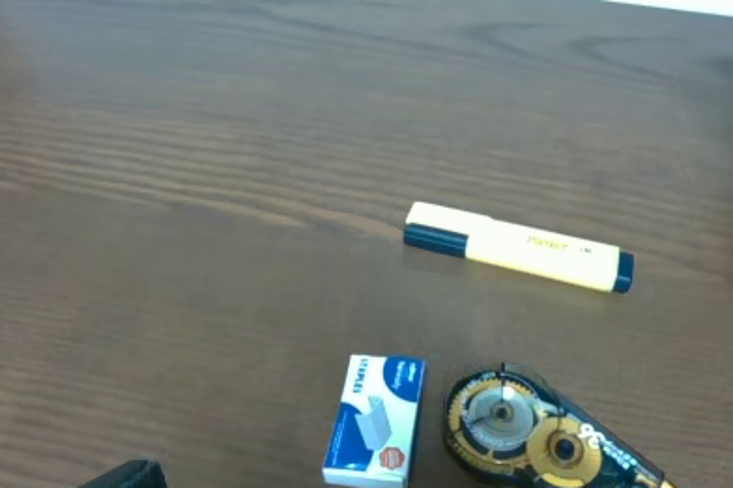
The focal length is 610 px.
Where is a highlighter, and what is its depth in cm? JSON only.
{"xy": [453, 232], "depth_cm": 30.8}
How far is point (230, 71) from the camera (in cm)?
42.6
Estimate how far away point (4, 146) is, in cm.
35.3
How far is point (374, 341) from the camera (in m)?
0.275
